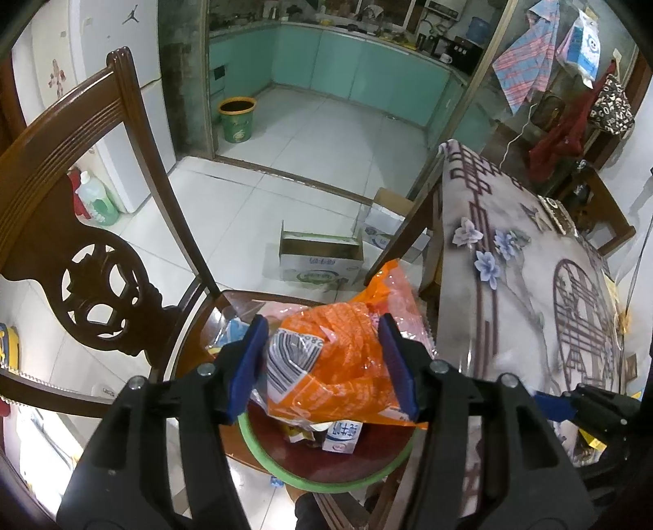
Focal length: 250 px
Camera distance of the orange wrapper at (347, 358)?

About 10.8 cm.

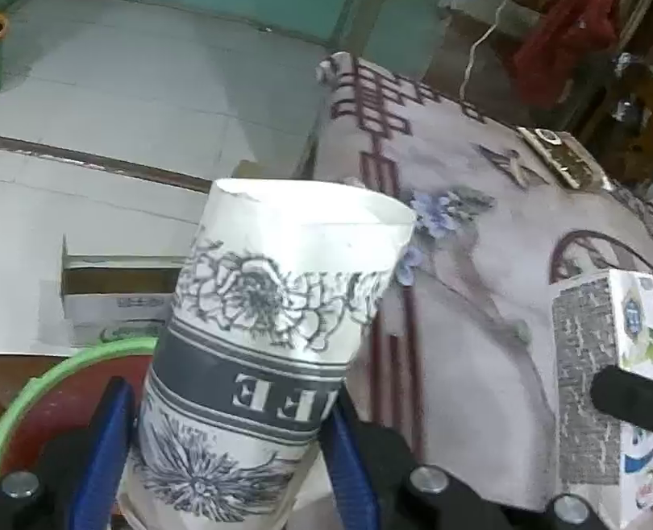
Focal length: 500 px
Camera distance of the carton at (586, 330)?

About 19.3 cm.

